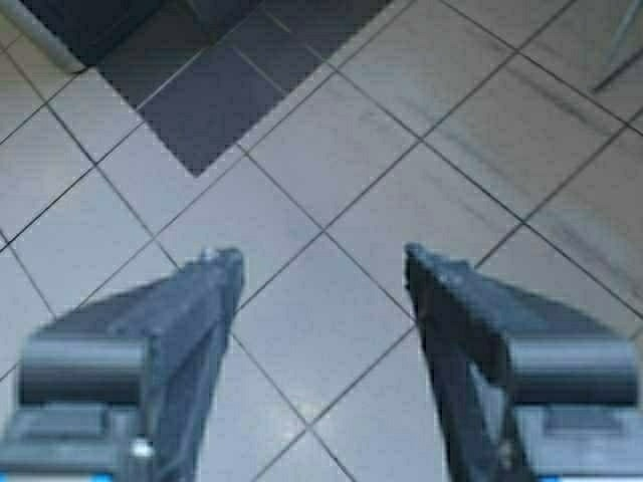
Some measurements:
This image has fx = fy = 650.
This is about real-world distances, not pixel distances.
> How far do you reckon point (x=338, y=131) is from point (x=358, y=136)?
5.0 cm
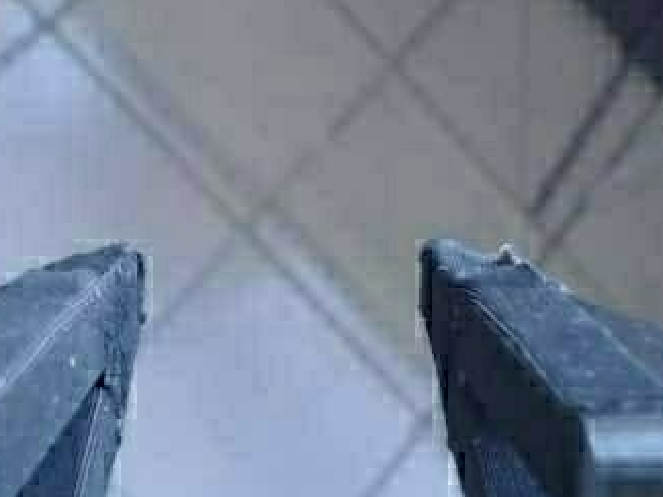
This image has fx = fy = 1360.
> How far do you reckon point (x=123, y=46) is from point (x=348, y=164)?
26.3 cm
